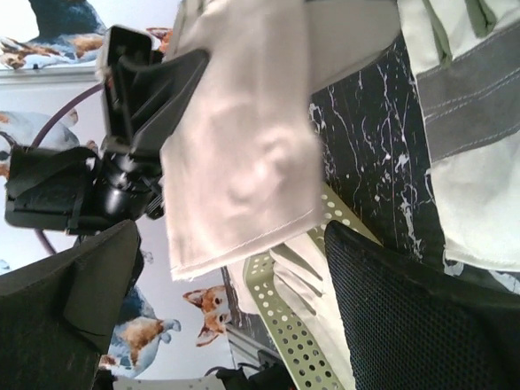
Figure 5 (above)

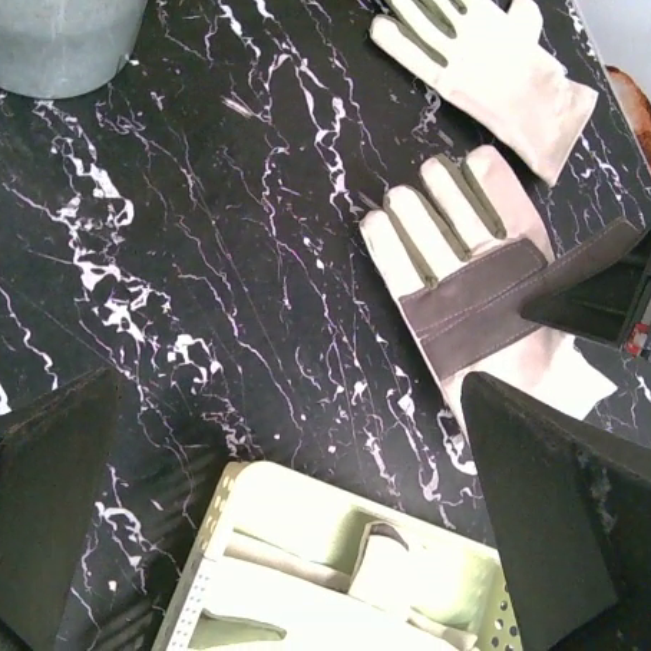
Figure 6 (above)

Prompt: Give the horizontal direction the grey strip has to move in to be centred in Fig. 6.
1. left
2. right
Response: 1. left

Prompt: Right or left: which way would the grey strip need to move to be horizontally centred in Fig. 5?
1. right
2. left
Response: 2. left

